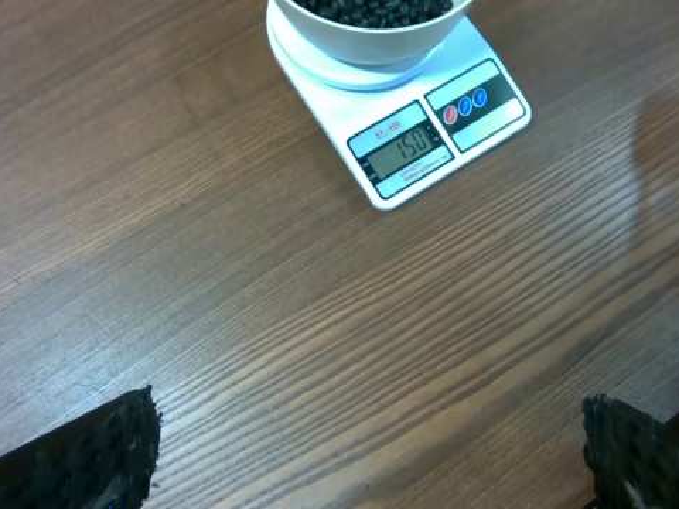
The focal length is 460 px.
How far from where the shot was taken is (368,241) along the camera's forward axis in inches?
13.93

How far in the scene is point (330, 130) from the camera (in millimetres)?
351

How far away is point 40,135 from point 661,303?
1.657 ft

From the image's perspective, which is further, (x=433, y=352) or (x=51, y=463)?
(x=433, y=352)

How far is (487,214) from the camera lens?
13.96 inches

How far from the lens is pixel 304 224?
0.358 metres

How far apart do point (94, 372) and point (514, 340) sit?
30.6cm

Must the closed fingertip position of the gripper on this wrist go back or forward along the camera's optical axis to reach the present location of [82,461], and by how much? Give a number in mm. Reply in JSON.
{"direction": "back", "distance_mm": 18}

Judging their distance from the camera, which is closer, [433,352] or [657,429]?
[657,429]

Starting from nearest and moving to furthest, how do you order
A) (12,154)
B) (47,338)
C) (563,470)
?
(563,470)
(47,338)
(12,154)

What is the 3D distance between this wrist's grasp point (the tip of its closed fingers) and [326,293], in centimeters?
25.3

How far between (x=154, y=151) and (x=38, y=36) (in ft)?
0.470

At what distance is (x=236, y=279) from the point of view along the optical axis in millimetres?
352

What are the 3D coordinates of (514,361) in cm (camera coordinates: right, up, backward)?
(13.1, -8.0, -33.2)

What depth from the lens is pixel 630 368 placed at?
32.8cm

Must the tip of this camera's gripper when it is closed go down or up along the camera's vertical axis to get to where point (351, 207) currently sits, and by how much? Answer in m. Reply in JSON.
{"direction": "up", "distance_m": 0.071}

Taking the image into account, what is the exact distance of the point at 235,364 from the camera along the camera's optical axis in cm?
33.9

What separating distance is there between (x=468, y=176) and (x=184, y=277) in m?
0.233

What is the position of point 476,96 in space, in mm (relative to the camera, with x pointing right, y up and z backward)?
(108, 125, -354)

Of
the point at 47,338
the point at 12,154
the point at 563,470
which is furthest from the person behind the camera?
the point at 12,154

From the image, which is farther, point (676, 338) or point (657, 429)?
point (676, 338)

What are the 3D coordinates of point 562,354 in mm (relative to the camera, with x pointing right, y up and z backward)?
(169, -75, -332)

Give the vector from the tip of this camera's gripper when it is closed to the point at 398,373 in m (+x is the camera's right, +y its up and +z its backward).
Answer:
(0.036, -0.054, -0.239)

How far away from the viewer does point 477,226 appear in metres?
0.353

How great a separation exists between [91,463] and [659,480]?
0.307 feet

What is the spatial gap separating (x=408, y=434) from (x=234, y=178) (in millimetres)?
233

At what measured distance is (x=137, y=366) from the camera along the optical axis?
0.341 m
